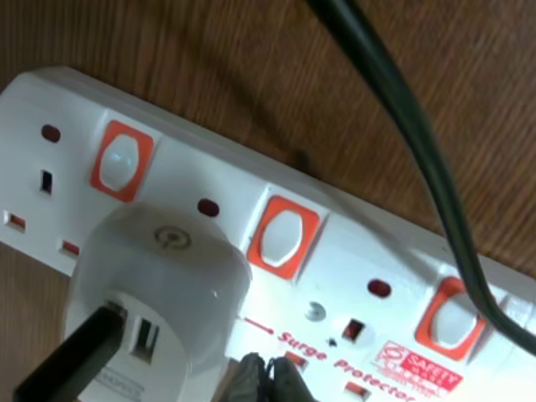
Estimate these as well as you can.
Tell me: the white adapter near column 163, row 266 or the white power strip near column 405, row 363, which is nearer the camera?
The white adapter

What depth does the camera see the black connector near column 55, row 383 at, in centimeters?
9.0 centimeters

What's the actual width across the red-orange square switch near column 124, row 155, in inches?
0.6 inches

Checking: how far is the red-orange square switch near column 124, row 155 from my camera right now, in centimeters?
13.1 centimeters

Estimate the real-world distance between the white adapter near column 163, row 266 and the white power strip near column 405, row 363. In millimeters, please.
78 millimeters

